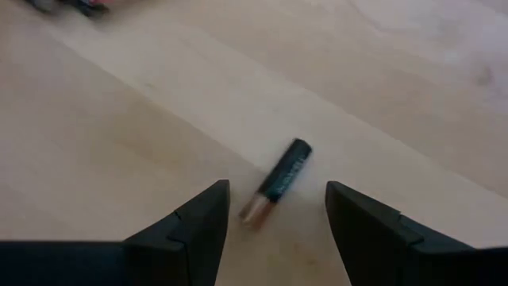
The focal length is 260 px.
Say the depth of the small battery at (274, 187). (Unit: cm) Its depth is about 10.4 centimetres.
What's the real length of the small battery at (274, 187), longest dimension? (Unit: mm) About 41 millimetres.
